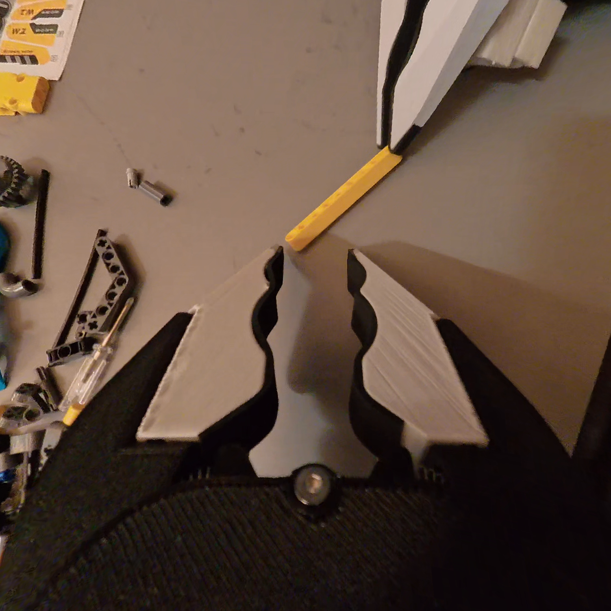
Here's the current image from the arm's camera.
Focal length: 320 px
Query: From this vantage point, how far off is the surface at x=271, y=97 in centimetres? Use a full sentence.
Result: The z-distance from the camera to the surface at x=271, y=97 is 17.3 cm.
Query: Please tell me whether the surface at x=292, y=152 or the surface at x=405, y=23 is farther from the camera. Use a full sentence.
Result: Of the surface at x=292, y=152 and the surface at x=405, y=23, the one farther from the camera is the surface at x=292, y=152.
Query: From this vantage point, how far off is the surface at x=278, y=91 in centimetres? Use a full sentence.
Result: Along the camera's viewing axis, the surface at x=278, y=91 is 17.2 cm out.
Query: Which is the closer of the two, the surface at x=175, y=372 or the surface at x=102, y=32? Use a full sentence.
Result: Between the surface at x=175, y=372 and the surface at x=102, y=32, the one more in the foreground is the surface at x=175, y=372.
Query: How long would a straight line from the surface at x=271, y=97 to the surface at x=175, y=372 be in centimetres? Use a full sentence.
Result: Measured point to point, the surface at x=271, y=97 and the surface at x=175, y=372 are 16.4 cm apart.
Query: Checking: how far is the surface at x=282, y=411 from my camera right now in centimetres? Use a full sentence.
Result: The range from the camera to the surface at x=282, y=411 is 15.0 cm.
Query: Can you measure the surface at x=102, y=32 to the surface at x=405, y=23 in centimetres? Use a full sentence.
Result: The 3D distance between the surface at x=102, y=32 and the surface at x=405, y=23 comes to 19.4 cm.
